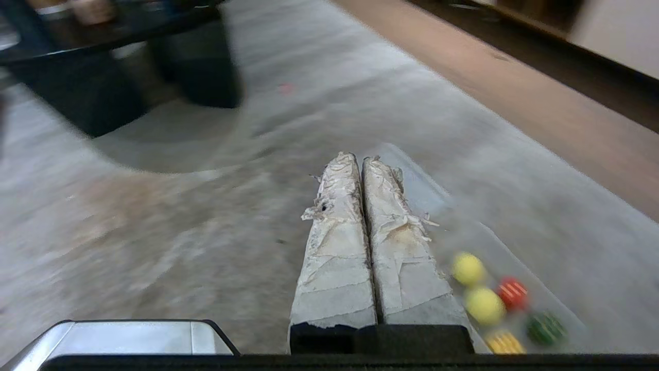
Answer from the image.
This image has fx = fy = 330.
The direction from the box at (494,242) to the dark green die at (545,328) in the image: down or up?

down

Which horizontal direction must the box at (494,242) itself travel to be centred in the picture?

left

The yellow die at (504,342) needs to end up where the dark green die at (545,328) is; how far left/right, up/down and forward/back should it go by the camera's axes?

right 8.3 centimeters, then up 2.1 centimeters, then forward 1.0 centimeters

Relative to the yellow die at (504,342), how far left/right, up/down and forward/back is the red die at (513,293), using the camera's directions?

right 4.5 centimeters, then up 7.2 centimeters, then forward 5.4 centimeters

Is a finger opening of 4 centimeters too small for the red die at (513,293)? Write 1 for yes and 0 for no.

1

